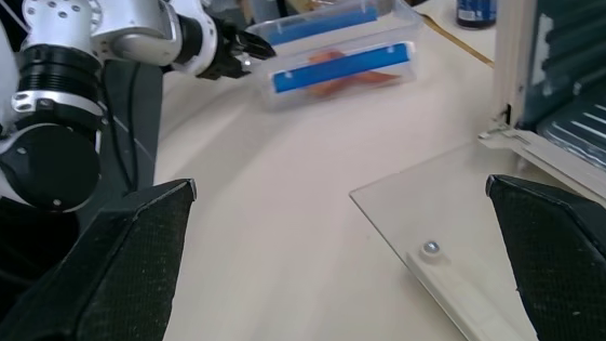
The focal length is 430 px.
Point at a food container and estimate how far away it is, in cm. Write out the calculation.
Location: (350, 47)
Endpoints: (250, 69), (417, 31)
Span in pixels = √((417 - 250)² + (69 - 31)²) = 171 px
True span ≈ 19.1 cm
Distance = focal length · true span / span in pixels = 430 · 19.1 / 171 = 48.0 cm
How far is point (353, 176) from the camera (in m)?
0.383
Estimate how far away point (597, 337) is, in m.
0.064
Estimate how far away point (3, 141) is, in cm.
30.4
